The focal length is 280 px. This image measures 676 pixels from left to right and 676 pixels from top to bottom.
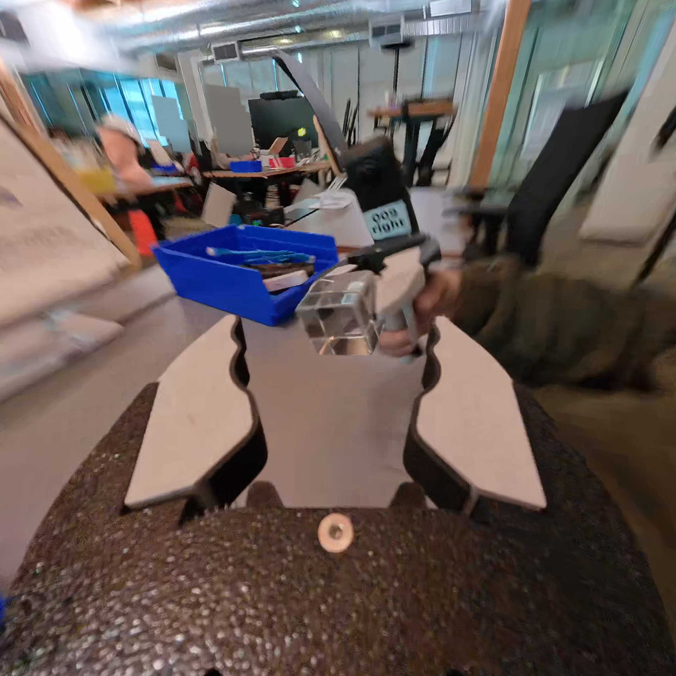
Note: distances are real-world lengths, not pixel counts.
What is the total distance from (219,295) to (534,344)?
482mm

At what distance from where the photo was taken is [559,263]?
8.940ft

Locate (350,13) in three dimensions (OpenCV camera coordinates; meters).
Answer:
(0.208, -5.405, 4.720)

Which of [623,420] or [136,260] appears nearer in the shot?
[623,420]

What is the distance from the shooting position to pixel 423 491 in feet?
0.219

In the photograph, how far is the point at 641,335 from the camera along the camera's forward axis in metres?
0.312

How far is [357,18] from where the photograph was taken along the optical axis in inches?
191.24

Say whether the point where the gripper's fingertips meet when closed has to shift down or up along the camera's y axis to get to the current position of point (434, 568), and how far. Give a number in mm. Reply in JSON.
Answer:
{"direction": "down", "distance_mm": 47}

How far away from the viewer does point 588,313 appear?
32.5 cm

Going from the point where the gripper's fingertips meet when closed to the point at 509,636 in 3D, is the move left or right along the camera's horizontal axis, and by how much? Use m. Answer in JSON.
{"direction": "right", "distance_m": 0.024}

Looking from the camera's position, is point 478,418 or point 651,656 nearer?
point 651,656

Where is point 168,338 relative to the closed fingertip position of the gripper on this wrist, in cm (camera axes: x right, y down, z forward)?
(-27.1, 1.1, 31.1)

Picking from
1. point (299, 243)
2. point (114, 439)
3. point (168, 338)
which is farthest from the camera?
point (299, 243)

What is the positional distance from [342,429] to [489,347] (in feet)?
0.662

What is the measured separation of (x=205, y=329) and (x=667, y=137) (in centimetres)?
104.2

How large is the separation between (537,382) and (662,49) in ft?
13.799

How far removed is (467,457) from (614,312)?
389mm

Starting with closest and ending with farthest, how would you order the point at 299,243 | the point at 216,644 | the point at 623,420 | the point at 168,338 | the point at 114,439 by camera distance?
the point at 216,644, the point at 114,439, the point at 623,420, the point at 168,338, the point at 299,243

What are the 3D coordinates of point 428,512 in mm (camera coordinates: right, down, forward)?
(17, 32, 52)

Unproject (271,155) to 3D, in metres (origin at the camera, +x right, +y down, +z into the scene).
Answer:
(-0.796, -2.204, 3.418)

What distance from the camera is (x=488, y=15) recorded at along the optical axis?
14.438ft

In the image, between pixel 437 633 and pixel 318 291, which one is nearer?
pixel 437 633

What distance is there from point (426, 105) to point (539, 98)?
1150 mm

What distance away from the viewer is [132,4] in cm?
472.0

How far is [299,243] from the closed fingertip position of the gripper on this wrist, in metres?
0.505

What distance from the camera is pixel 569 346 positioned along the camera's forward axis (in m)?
0.330

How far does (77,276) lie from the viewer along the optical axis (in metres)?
0.382
